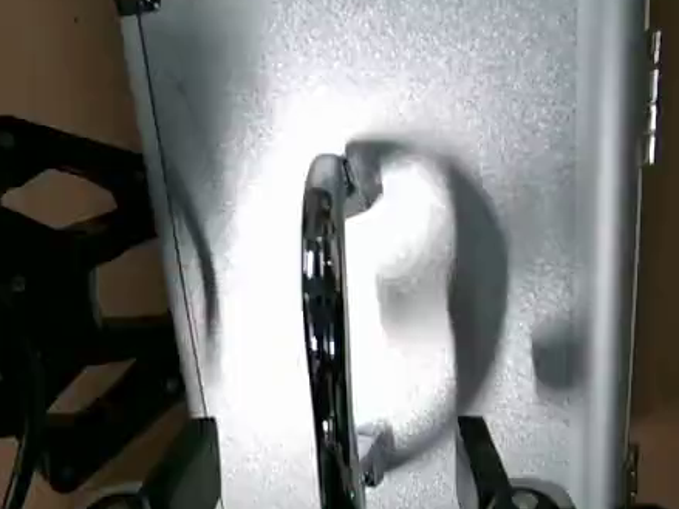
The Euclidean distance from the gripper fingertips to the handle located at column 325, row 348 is 2.8 centimeters.
